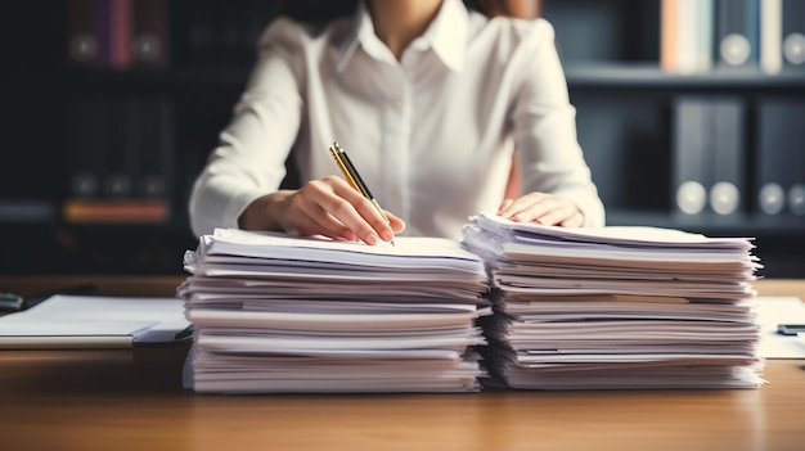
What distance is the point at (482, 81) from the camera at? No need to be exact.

252 centimetres.

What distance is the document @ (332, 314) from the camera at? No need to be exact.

146 centimetres.

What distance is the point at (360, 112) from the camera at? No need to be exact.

252 centimetres.

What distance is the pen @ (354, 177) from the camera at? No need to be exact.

165 centimetres.

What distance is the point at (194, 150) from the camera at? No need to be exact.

352 centimetres.

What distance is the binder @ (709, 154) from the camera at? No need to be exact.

319 centimetres.

